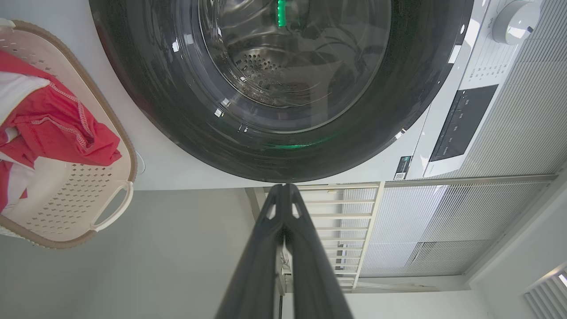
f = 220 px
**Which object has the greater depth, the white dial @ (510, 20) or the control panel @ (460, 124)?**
control panel

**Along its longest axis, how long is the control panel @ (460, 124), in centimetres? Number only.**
13.2

